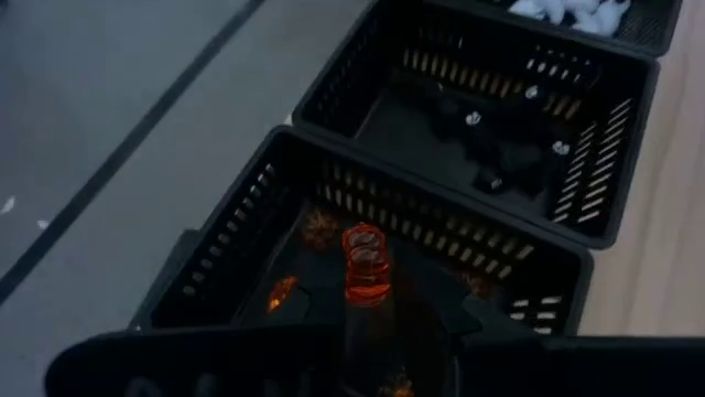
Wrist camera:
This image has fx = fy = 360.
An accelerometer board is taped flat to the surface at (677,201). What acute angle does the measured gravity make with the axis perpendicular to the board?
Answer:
0 degrees
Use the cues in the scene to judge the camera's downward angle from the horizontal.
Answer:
66 degrees
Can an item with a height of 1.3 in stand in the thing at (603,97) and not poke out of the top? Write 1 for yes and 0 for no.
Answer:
1
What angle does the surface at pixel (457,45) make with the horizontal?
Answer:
83 degrees
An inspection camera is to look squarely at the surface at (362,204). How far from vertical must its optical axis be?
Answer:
78 degrees
